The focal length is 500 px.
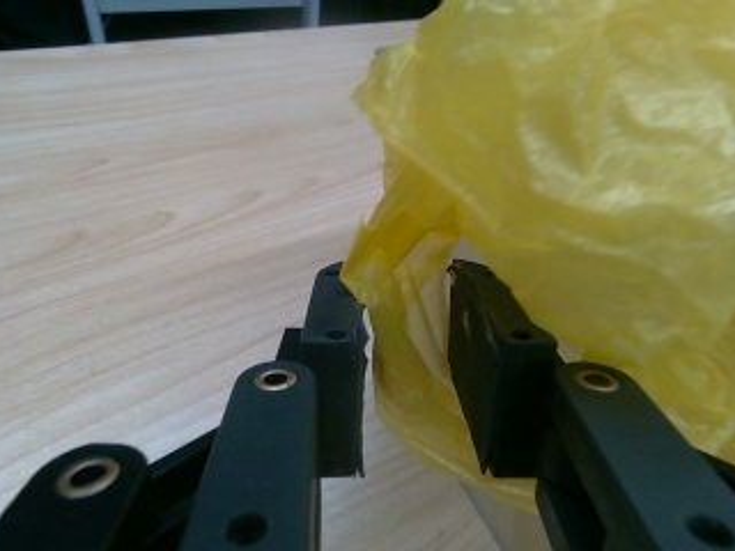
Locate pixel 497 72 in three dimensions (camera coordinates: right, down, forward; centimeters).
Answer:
(2.3, -3.6, 8.7)

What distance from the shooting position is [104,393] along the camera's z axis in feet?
0.585

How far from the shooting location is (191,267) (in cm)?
23.0

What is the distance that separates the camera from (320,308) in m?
0.087

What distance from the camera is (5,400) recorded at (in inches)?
6.73

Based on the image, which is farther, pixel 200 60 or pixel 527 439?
pixel 200 60

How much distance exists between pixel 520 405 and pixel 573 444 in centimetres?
1.3

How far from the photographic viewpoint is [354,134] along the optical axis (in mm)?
342

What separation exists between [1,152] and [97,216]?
0.085 m

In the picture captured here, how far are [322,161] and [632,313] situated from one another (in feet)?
0.825

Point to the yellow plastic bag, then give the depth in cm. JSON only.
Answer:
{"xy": [607, 196], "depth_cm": 8.0}

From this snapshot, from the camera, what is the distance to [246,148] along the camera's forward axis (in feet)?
1.019

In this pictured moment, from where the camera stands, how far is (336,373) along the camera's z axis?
77 mm

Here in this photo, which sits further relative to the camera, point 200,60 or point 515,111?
point 200,60

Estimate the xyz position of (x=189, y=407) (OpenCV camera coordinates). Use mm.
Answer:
(-65, 48, 179)

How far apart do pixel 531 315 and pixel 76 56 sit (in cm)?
41.8

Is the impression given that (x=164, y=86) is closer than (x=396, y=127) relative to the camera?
No

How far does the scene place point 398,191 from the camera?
3.75 inches
